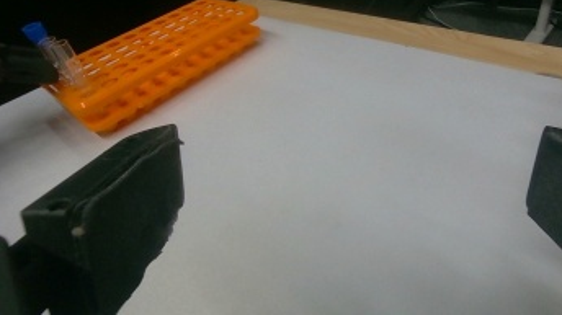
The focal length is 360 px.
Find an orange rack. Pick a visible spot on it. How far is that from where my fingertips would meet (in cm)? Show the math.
Where the fingertips would meet: pixel (345, 145), depth ≈ 11.2 cm
Orange rack: pixel (144, 66), depth ≈ 38.2 cm
Ahead = object depth - fingertip depth = 38.2 - 11.2 = 27.0 cm
Right of the fingertips ≈ -19.5 cm
Down from the fingertips ≈ -6.6 cm
Distance = sqrt(ahead^2 + right^2 + down^2) = sqrt(27.0^2 + (-19.5)^2 + (-6.6)^2) = 34.0 cm
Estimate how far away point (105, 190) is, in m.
0.061
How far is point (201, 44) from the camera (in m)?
0.409
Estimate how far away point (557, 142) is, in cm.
7.6
